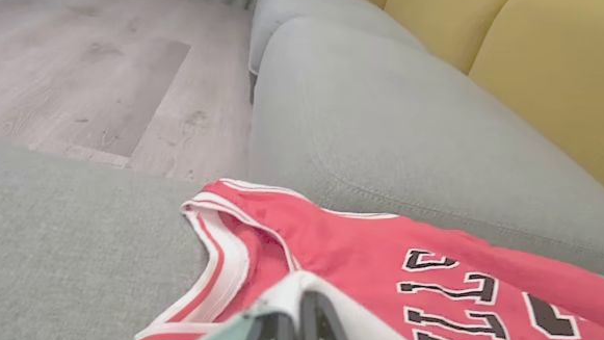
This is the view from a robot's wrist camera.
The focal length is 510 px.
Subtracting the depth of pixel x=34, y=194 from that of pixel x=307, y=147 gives fourteen inches.
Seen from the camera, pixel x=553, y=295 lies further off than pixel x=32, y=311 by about five inches.
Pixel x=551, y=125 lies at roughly forty-five inches from the camera.
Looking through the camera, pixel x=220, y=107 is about sixty-six inches away.
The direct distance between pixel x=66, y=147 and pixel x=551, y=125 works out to forty-two inches.
